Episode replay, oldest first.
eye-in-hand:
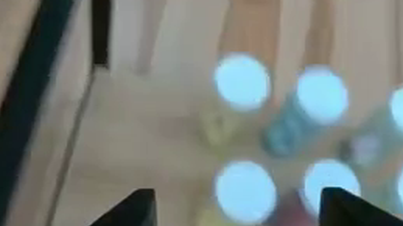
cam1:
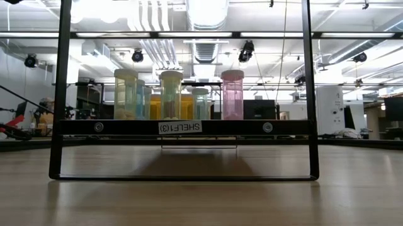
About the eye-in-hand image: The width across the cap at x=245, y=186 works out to 1.1 inches.
